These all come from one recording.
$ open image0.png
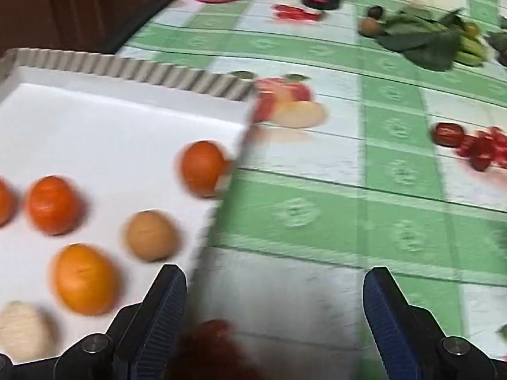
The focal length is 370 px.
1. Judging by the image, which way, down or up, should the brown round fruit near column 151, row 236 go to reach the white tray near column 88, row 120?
up
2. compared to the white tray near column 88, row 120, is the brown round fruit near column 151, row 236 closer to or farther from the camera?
closer
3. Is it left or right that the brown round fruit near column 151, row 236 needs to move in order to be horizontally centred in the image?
right
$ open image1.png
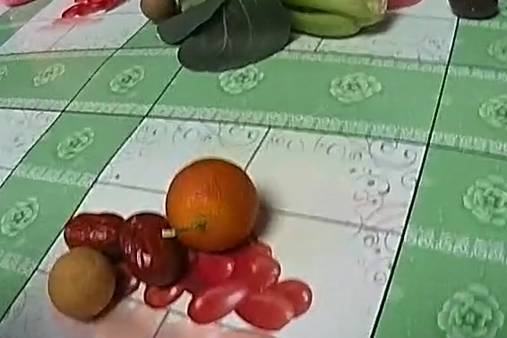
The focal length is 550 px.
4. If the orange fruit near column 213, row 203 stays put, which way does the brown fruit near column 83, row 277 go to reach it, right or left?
right
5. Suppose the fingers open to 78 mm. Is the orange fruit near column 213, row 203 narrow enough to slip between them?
Yep.
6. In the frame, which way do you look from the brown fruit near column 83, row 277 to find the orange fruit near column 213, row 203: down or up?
up
